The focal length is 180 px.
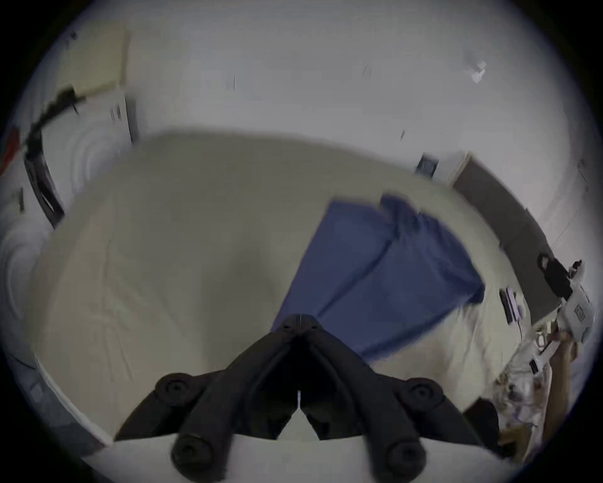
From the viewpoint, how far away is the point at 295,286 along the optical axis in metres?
0.270

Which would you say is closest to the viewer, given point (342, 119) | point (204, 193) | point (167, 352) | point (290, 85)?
point (167, 352)

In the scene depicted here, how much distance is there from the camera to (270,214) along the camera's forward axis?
36.3 centimetres

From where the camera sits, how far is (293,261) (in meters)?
0.300

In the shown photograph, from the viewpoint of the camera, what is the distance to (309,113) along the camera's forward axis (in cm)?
74.7

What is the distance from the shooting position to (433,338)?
0.254m

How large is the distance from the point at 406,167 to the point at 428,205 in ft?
1.478

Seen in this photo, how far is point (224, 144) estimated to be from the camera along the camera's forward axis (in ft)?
1.940

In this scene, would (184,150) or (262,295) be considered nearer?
(262,295)

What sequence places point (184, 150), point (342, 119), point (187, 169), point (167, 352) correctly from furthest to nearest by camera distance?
point (342, 119), point (184, 150), point (187, 169), point (167, 352)

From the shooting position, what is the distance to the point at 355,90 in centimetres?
65.1

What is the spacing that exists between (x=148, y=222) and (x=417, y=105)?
4.210 ft

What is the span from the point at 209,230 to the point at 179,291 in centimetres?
12.8

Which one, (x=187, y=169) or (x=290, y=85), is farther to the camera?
(x=290, y=85)

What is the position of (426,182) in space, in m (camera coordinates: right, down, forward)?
(0.720, -0.345, 0.831)

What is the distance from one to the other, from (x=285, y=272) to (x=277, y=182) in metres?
0.272

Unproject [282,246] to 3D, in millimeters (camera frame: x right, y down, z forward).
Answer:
(-34, 7, 315)

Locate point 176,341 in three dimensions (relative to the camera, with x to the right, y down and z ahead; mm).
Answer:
(-168, 133, 175)

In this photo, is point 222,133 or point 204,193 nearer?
point 204,193

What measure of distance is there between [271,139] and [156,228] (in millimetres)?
637

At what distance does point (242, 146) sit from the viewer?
0.602 m

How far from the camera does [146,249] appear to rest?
244 mm

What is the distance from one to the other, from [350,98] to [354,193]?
2.014 ft
